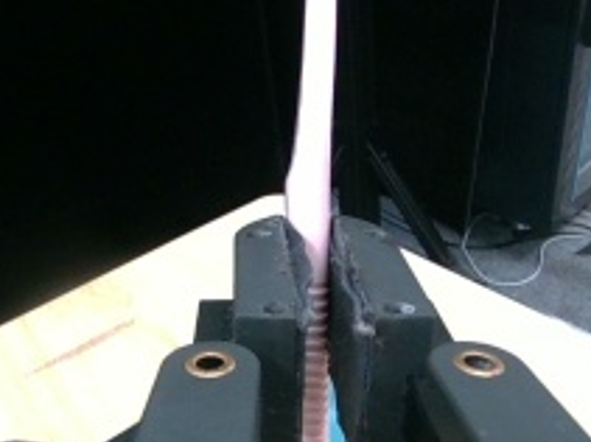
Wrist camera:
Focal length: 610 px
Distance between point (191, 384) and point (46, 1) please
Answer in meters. 0.902
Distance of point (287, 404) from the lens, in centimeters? 7.7
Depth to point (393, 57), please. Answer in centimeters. 131.7
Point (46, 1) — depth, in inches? 32.9
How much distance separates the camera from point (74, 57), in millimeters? 888
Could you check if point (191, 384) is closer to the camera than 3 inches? yes
